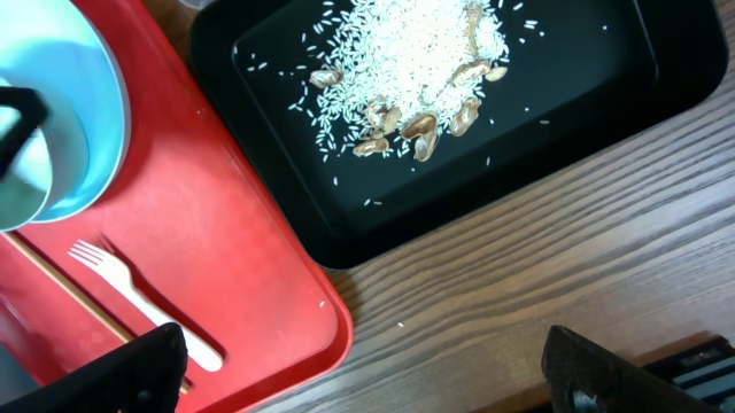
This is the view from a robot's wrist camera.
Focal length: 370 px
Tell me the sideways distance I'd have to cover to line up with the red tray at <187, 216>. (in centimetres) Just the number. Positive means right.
-14.4

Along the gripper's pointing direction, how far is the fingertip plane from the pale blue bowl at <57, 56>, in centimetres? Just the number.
21.6

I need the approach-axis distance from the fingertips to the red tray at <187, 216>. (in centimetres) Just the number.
19.8

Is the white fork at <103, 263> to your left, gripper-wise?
yes

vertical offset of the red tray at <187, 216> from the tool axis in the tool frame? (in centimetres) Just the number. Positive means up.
-6.2

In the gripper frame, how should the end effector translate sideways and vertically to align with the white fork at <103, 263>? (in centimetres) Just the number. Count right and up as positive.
[-22.3, -10.4]

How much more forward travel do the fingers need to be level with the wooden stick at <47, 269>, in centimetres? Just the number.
19.7

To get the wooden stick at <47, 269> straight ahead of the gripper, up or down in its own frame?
down

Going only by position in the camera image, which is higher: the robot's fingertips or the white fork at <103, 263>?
the white fork at <103, 263>

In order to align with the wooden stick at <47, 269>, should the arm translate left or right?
left

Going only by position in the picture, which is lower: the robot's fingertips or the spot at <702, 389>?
the spot at <702, 389>

